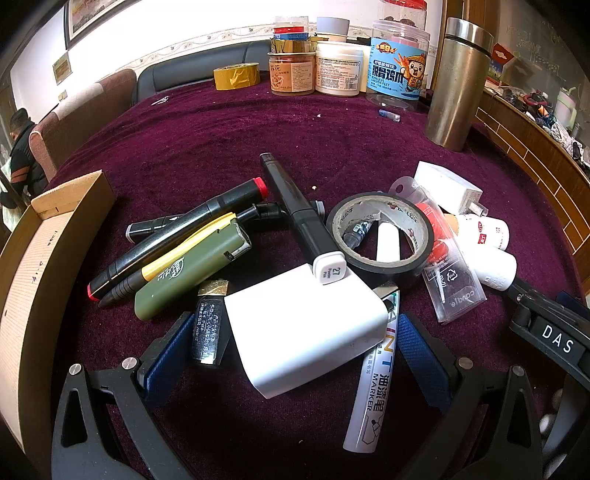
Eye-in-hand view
Which object has the greater depth, the spot at pixel x=314, y=268 or the spot at pixel x=451, y=264?
the spot at pixel x=451, y=264

Relative to the camera, is the spot at pixel x=270, y=338 farther off than the spot at pixel x=210, y=141?
no

I want to know how far the spot at pixel x=281, y=420 is from the camera.
8.2 centimeters

Say the depth of the spot at pixel x=403, y=282.
10.5 centimeters

the camera and the spot at pixel x=396, y=415 more than 15 centimeters apart?
no

